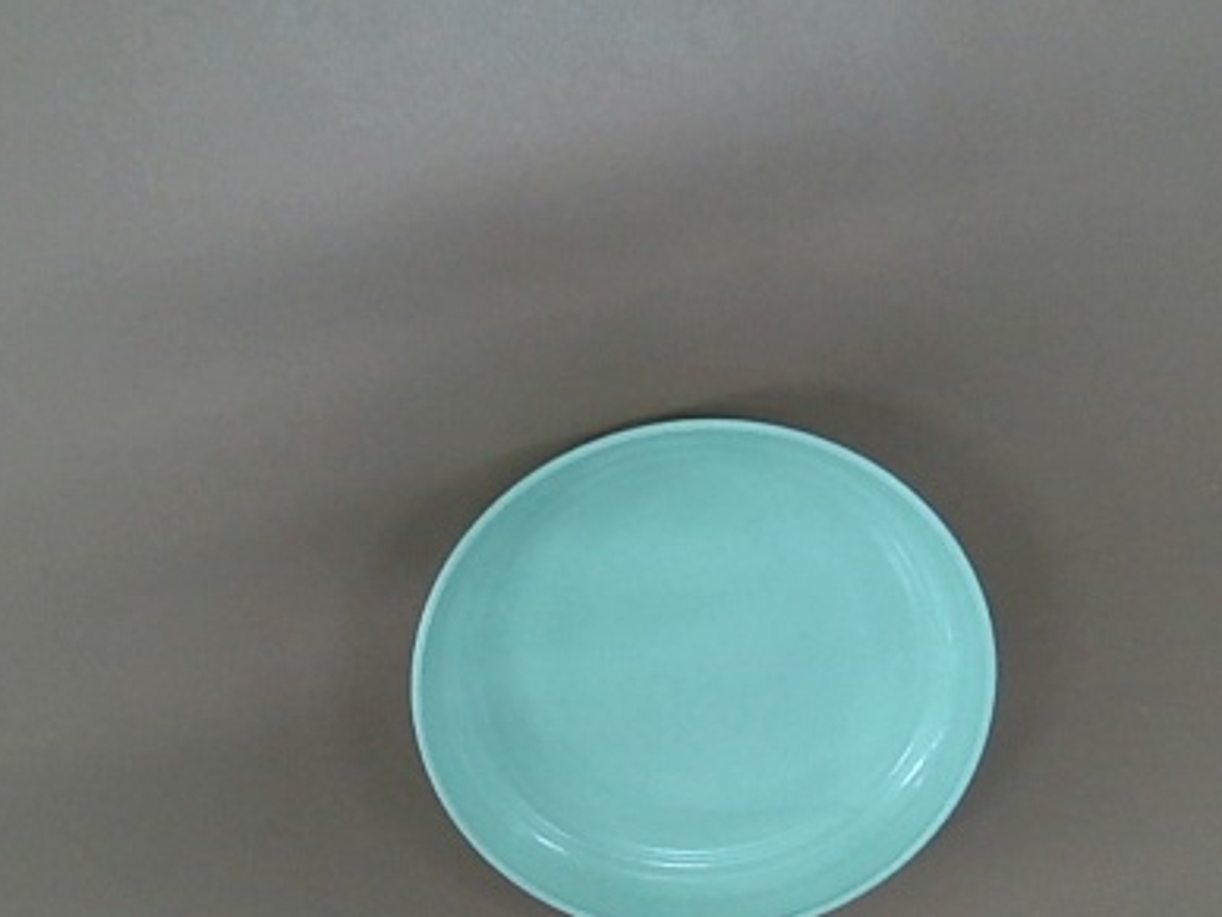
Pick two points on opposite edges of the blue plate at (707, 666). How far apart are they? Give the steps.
Physical size ≈ 19.5 cm
Edge pixels: (414, 679), (993, 679)
Size in the image = 993 - 414 = 579 px
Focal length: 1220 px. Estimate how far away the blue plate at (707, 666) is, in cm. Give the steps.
Depth = focal length * physical size / size in the image = 1220 * 19.5 / 579 = 41.1 cm
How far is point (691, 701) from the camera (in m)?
0.436
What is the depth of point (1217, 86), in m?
0.372
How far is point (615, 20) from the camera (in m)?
0.365
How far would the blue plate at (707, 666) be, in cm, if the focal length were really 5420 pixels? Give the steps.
Depth = focal length * physical size / size in the image = 5420 * 19.5 / 579 = 182.5 cm
